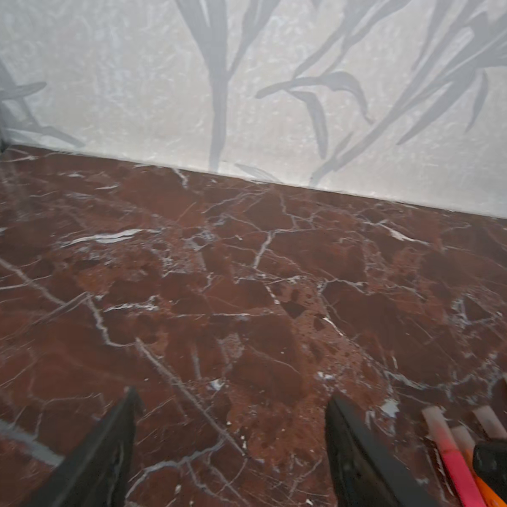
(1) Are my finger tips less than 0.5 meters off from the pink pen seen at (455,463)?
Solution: yes
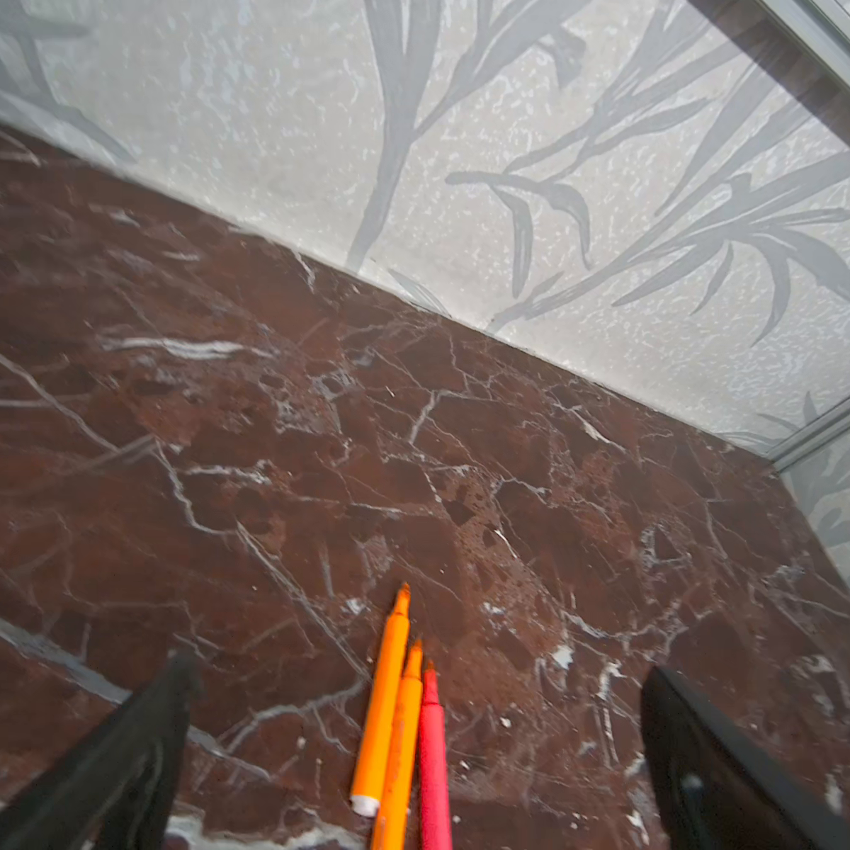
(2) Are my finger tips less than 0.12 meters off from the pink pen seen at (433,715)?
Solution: no
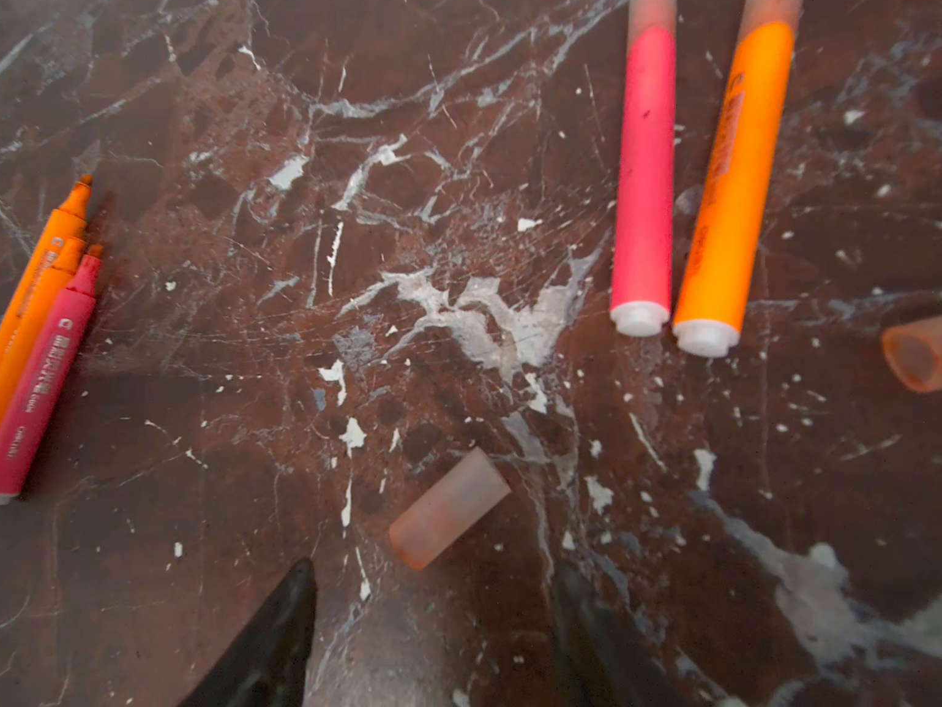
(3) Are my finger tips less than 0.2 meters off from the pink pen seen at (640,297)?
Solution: yes
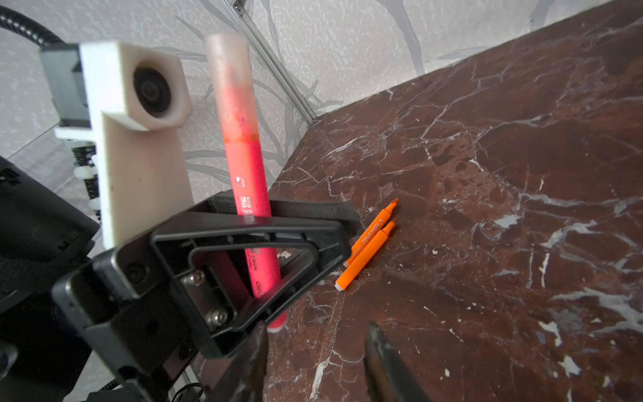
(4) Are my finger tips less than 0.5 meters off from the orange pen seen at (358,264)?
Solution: yes
